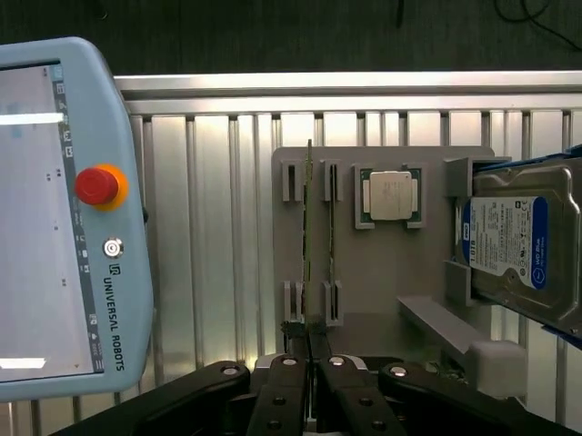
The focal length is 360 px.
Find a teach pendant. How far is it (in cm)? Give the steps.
Position in the image: (54, 218)
Endpoints: (76, 37), (76, 395)
Apparent size = 395 - 37 = 358 px
Actual size ~ 29.6 cm
Depth = focal length * actual size / apparent size = 360 * 29.6 / 358 = 29.8 cm
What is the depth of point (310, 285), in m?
0.334
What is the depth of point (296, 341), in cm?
13.3
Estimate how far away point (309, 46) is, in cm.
116.4
